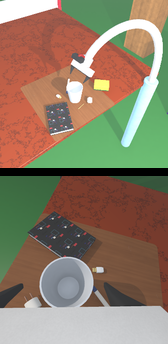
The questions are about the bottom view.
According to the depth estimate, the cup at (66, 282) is 26 cm from the camera.
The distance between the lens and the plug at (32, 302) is 21 cm.
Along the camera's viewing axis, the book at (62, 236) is 30 cm out.
